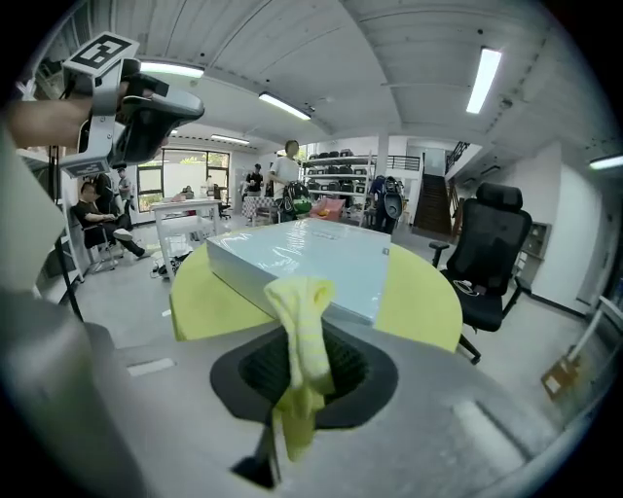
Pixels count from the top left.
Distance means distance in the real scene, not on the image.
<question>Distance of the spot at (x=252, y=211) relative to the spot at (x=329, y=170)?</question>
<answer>2.16 m</answer>
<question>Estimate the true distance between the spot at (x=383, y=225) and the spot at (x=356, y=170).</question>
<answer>1.45 m</answer>
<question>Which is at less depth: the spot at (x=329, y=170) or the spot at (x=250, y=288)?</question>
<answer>the spot at (x=250, y=288)</answer>
